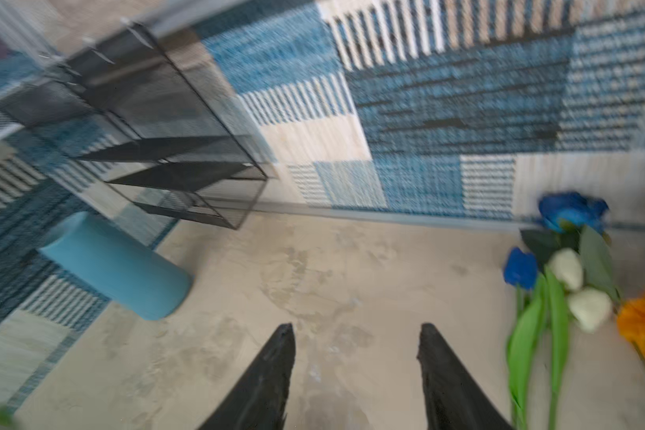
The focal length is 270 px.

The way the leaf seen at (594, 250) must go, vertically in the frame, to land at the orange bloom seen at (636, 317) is down.
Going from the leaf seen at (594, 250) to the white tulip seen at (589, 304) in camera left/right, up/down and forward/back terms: 2.0 cm left, 5.0 cm down and 1.6 cm back.
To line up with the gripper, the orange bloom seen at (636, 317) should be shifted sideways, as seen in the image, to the left.
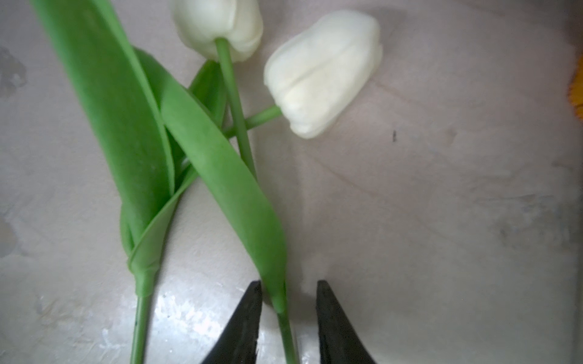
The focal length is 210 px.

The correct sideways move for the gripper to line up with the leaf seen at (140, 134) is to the left.
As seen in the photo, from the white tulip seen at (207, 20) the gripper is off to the right.
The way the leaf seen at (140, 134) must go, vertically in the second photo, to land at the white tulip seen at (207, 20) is up.
